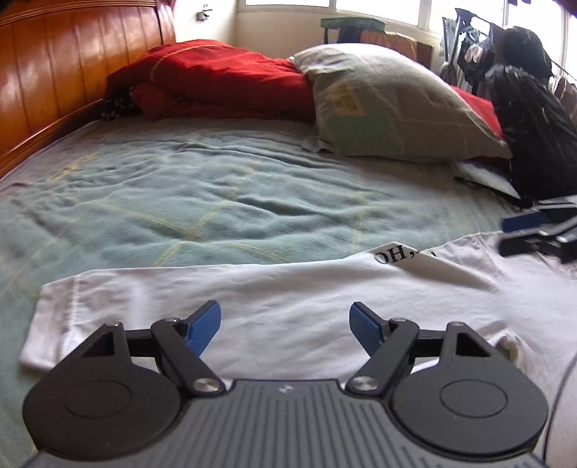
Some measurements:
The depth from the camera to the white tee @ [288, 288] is 0.213 m.
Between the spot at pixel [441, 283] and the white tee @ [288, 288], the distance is 0.150 m.
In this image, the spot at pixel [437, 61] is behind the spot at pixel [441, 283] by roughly 1.132 m.
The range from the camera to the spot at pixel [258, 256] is 0.239 m.
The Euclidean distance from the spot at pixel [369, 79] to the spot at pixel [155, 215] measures 0.491 m.
